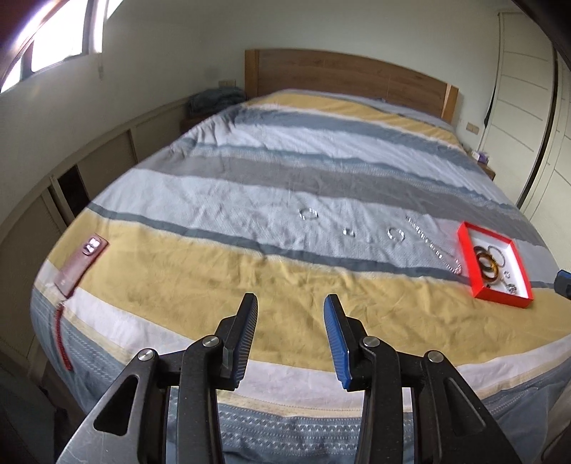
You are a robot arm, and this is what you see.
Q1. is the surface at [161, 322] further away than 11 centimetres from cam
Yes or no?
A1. Yes

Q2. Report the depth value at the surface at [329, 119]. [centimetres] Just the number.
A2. 107.9

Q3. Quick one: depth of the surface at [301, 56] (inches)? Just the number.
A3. 50.8

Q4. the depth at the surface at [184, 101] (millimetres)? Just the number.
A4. 1388

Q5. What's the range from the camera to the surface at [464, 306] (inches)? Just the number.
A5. 11.4

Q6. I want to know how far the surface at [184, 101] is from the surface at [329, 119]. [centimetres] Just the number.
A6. 124.0

